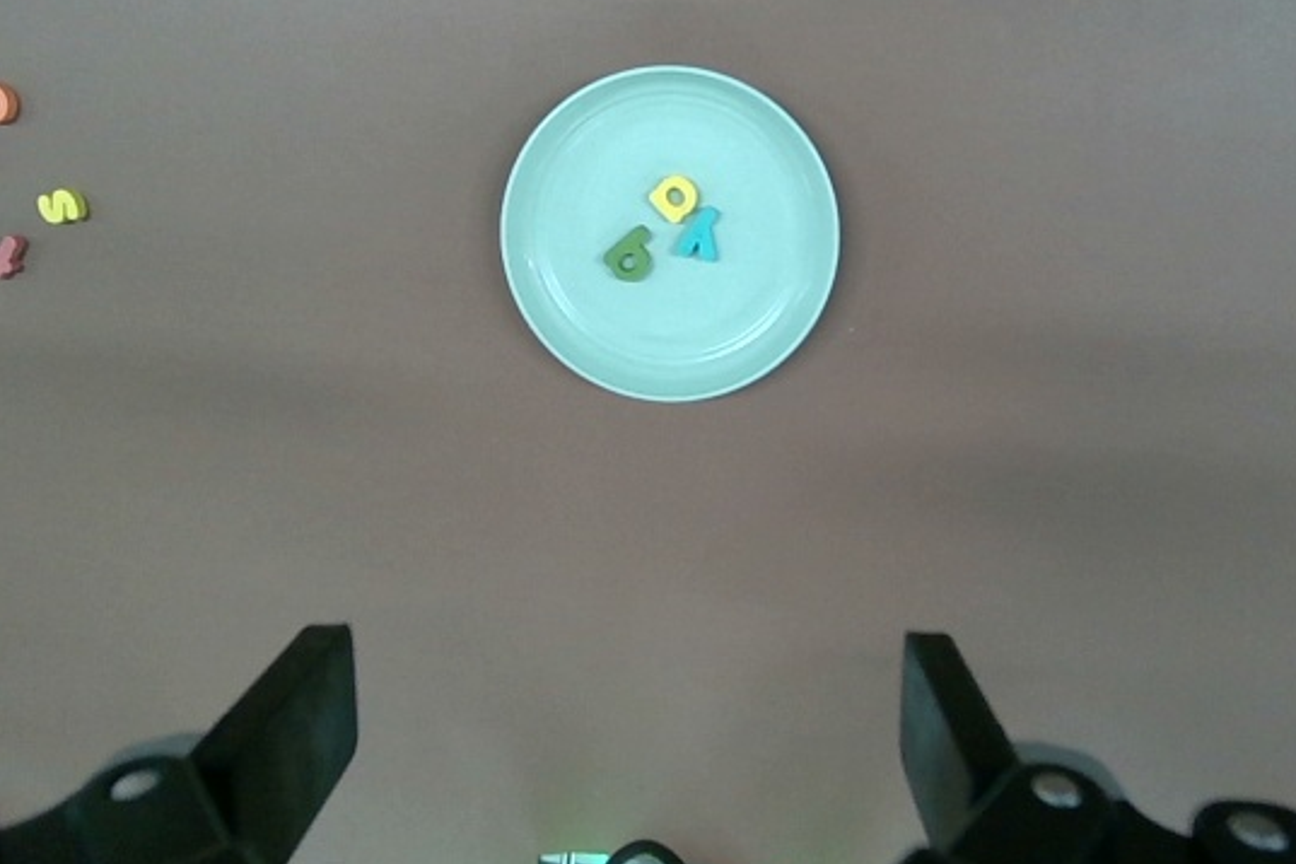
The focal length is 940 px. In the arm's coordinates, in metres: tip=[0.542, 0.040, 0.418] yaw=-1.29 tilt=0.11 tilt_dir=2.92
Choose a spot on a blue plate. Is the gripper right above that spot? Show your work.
Blue plate: at (722, 298)
Where the gripper would land: (711, 264)
Gap right in the image ≈ 0.007 m
Gap up in the image ≈ -0.021 m
Image right, in the arm's axes = (cos(yaw), sin(yaw)) = (cos(-1.29), sin(-1.29)) = (0.277, -0.961)
Image up, in the arm's axes = (-sin(yaw), cos(yaw)) = (0.961, 0.277)
Move = gap right * image right + gap up * image up = 0.007 * (0.277, -0.961) + (-0.021) * (0.961, 0.277) = (-0.018, -0.013) m
New position = tip + move = (0.542, 0.040) + (-0.018, -0.013) = (0.524, 0.027) m
Length of the move = sqrt((-0.018)^2 + (-0.013)^2) = 0.022 m
Lined up (within 0.02 m)? 0.022 >= 0.02, so no
